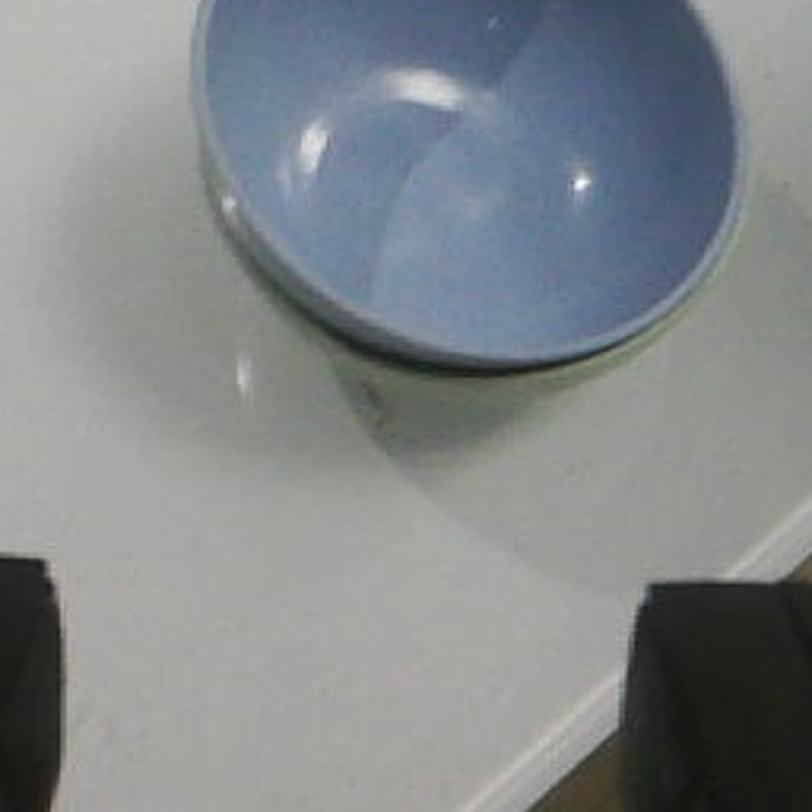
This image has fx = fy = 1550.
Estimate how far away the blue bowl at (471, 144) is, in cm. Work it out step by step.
True size ~ 13.0 cm
Edges: (201, 115), (734, 115)
Size in the image = 734 - 201 = 533 px
Distance = focal length * true size / size in the image = 1550 * 13.0 / 533 = 37.8 cm
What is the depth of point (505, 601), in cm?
38.4
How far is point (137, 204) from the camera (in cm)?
43.5
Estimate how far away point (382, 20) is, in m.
0.413
